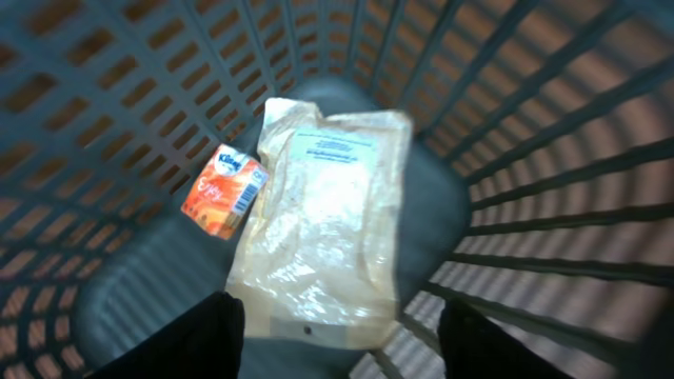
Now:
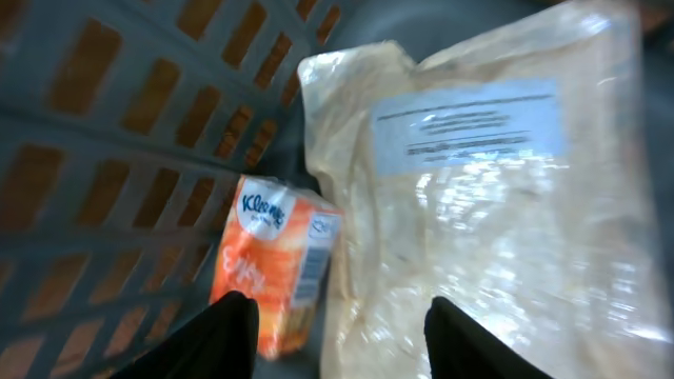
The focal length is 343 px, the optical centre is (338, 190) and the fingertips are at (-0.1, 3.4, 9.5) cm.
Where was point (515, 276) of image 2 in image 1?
[340, 219]
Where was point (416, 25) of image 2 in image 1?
[329, 99]
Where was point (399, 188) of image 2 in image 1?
[299, 167]
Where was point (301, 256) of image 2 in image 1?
[244, 186]
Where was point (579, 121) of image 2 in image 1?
[381, 160]
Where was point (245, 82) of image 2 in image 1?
[241, 100]
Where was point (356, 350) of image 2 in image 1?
[257, 243]
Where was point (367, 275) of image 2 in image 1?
[273, 206]
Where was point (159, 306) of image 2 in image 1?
[152, 201]
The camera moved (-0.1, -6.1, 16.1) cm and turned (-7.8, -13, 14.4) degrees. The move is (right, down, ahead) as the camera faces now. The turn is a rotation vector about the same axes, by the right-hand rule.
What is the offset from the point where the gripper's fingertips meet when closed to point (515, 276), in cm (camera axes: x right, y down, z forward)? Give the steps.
Match in image 1: (340, 219)
Lens distortion: small
With the camera's turn undone = (340, 219) rotated by (7.8, 13, -14.4) degrees = (420, 161)
Parallax in y = 161 - 276 = -115 px
Pixels from centre = 161 - 190 = -29 px
Depth = (focal length * move down - pixels from centre * move ahead) / parallax = (343 * (-6.1) - (-29) * 16.1) / (-115) = (-2092.3 - (-466.9)) / (-115) = -1625.4 / (-115) = 14.1 cm
Right of the camera = (x - centre x) * depth / focal length = (515 - 338) * 14.1 / 343 = 7.3 cm
Down from the camera = (y - centre y) * depth / focal length = (276 - 190) * 14.1 / 343 = 3.5 cm
Offset = (right, down, depth) - fingertips = (7.3, 3.5, 14.1) - (-0.1, 3.4, 9.5) = (7.4, 0.1, 4.6) cm
Between the fingers? no
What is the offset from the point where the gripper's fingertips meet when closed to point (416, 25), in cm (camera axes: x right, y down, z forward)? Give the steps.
Match in image 1: (329, 99)
Lens distortion: small
With the camera's turn undone = (329, 99) rotated by (7.8, 13, -14.4) degrees = (378, 41)
Parallax in x = 378 - 416 = -38 px
Pixels from centre = 378 - 338 = 40 px
Depth = (focal length * move right - pixels from centre * move ahead) / parallax = (343 * (-0.1) - 40 * 16.1) / (-38) = (-34.3 - 644) / (-38) = -678.3 / (-38) = 17.8 cm
Right of the camera = (x - centre x) * depth / focal length = (416 - 338) * 17.8 / 343 = 4.0 cm
Down from the camera = (y - centre y) * depth / focal length = (25 - 190) * 17.8 / 343 = -8.6 cm
Offset = (right, down, depth) - fingertips = (4.0, -8.6, 17.8) - (-0.1, 3.4, 9.5) = (4.1, -12.0, 8.3) cm
Between the fingers? no
